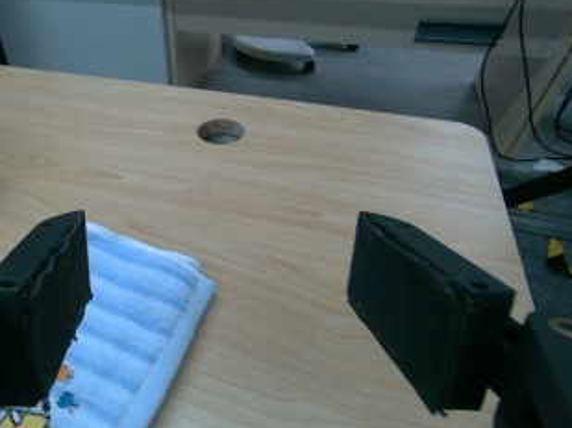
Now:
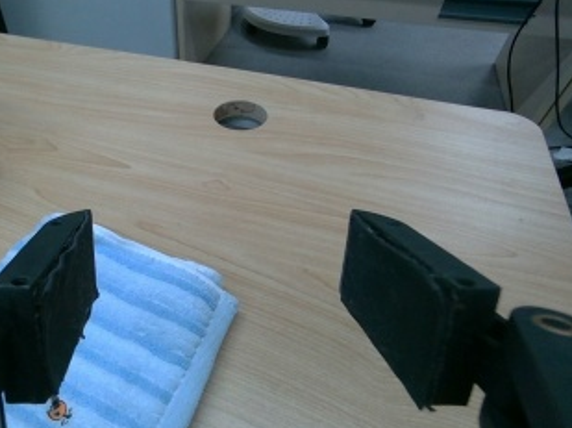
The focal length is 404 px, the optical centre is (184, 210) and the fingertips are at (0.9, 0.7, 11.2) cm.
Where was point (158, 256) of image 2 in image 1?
[146, 248]
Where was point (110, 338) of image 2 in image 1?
[105, 315]
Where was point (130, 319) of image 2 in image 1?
[122, 299]
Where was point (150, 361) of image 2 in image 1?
[139, 332]
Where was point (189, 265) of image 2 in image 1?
[173, 255]
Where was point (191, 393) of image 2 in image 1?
[174, 356]
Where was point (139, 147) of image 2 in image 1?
[131, 161]
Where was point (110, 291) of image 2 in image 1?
[105, 278]
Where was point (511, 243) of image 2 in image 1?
[454, 231]
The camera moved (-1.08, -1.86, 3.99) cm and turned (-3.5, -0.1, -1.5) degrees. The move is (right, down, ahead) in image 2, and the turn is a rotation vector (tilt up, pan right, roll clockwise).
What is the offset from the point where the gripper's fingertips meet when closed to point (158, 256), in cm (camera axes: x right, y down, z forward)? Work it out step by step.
Same point in image 1: (146, 248)
Lens distortion: small
Without the rotation = (146, 248) rotated by (3.5, 0.1, 1.5) degrees = (146, 222)
Shift in y = 222 − 256 = -34 px
Pixels from centre = 222 − 210 = 12 px
Depth = (focal length × move down − pixels from centre × move ahead) ÷ shift = (404 × (-1.86) − 12 × 3.99) ÷ (-34) = (-751.44 − 47.88) ÷ (-34) = -799.32 ÷ (-34) = 23.5 cm
Right of the camera = (x − centre x) × depth ÷ focal length = (158 − 184) × 23.5 ÷ 404 = -1.5 cm
Down from the camera = (y − centre y) × depth ÷ focal length = (256 − 210) × 23.5 ÷ 404 = 2.7 cm
Offset = (right, down, depth) − fingertips = (-1.5, 2.7, 23.5) − (0.9, 0.7, 11.2) = (-2.4, 2.0, 12.3) cm
Would the fingertips close on that exact spot? no
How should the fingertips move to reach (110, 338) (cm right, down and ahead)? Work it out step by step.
Same point in image 1: (105, 315)
Lens distortion: small
Without the rotation = (105, 315) rotated by (3.5, 0.1, 1.5) degrees = (104, 287)
Shift in y = 287 − 338 = -51 px
Pixels from centre = 287 − 210 = 77 px
Depth = (focal length × move down − pixels from centre × move ahead) ÷ shift = (404 × (-1.86) − 77 × 3.99) ÷ (-51) = (-751.44 − 307.23) ÷ (-51) = -1058.67 ÷ (-51) = 20.8 cm
Right of the camera = (x − centre x) × depth ÷ focal length = (110 − 184) × 20.8 ÷ 404 = -3.8 cm
Down from the camera = (y − centre y) × depth ÷ focal length = (338 − 210) × 20.8 ÷ 404 = 6.6 cm
Offset = (right, down, depth) − fingertips = (-3.8, 6.6, 20.8) − (0.9, 0.7, 11.2) = (-4.7, 5.9, 9.6) cm
Would the fingertips close on that exact spot? no
